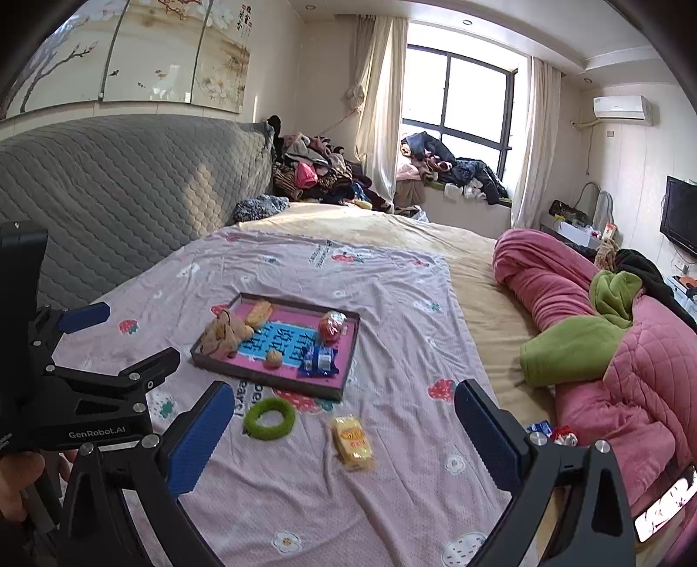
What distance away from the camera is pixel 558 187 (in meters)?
2.178

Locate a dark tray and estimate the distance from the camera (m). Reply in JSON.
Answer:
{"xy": [319, 387], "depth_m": 0.426}

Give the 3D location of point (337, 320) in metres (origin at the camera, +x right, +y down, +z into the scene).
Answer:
(-0.017, 0.032, 0.549)

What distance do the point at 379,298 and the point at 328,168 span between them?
161.8cm

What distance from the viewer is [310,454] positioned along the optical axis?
1.092 ft

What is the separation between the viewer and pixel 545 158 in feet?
6.617

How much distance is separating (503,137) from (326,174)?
261.9cm

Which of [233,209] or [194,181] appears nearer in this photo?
[194,181]

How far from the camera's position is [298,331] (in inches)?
22.78

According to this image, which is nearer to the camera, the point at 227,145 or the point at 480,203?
the point at 227,145

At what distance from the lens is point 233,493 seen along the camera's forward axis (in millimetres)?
257

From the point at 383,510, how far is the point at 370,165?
265.4 centimetres

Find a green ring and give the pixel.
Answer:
(269, 419)

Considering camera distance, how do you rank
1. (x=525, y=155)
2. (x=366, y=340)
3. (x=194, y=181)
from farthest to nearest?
(x=525, y=155) > (x=194, y=181) > (x=366, y=340)

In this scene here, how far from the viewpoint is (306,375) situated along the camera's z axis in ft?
1.555

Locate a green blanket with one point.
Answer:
[610, 349]

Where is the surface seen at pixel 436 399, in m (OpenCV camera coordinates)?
(0.161, 0.168, 0.438)

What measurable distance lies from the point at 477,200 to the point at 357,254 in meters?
2.297

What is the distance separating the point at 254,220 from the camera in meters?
1.334

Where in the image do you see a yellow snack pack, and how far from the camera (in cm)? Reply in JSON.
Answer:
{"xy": [352, 441], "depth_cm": 33.7}

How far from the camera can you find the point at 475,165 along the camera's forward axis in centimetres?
248.5
